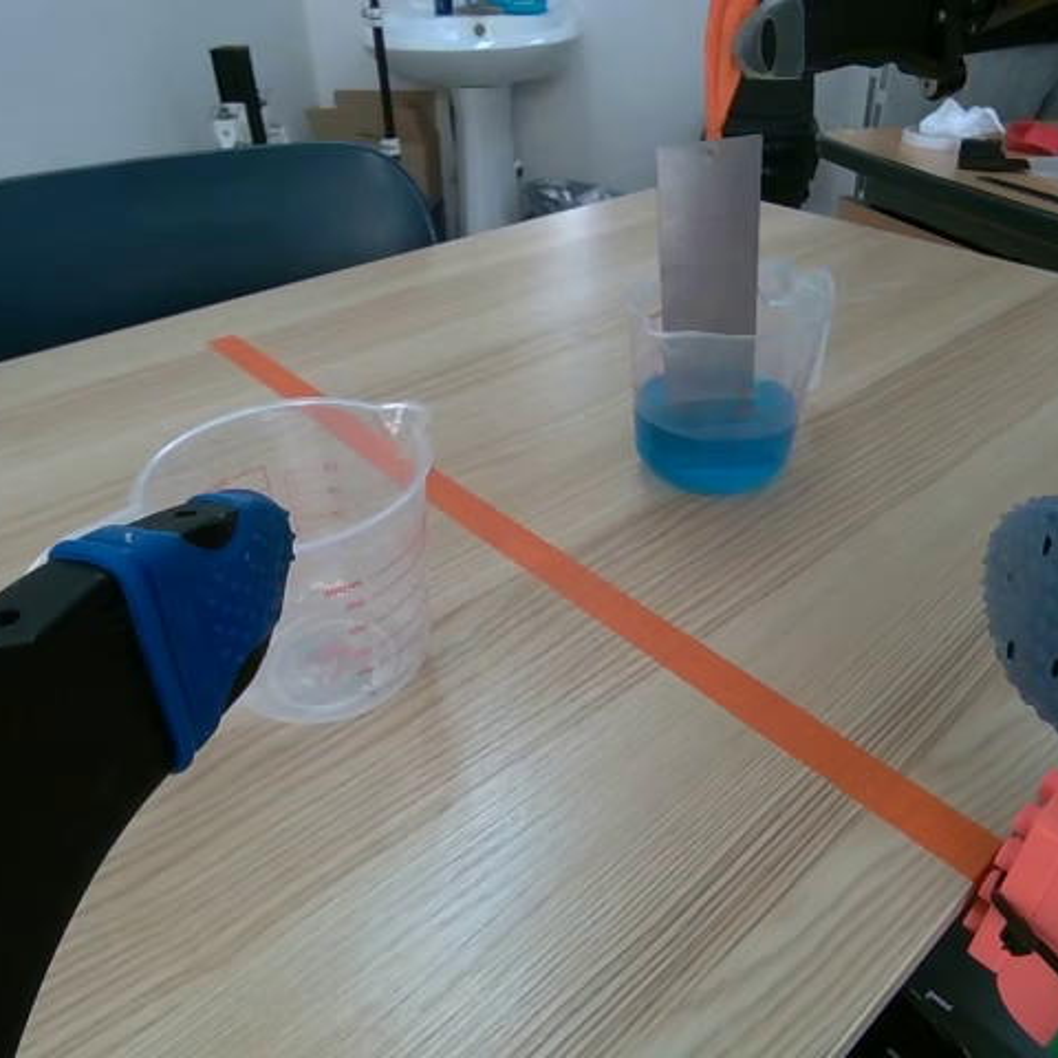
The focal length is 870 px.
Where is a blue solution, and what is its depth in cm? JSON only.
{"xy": [713, 446], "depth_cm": 39.2}
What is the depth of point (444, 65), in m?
2.173
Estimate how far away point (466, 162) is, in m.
2.430
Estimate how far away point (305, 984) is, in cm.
22.4
